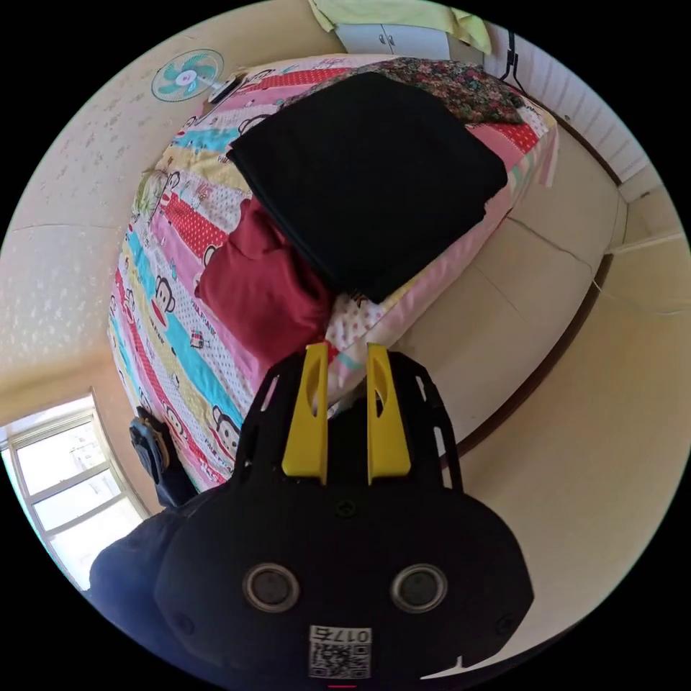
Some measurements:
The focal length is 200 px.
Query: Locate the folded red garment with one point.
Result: column 263, row 287
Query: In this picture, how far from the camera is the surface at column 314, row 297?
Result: 24.8 cm.
